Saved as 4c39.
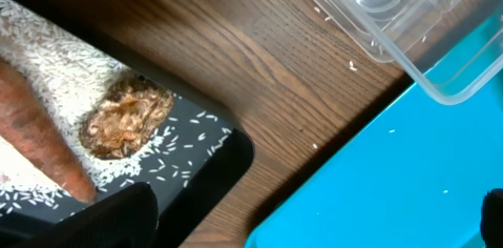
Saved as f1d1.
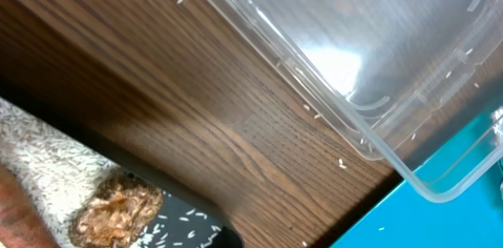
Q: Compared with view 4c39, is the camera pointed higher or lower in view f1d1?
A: Higher
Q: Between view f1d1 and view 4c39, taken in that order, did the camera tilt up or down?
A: Down
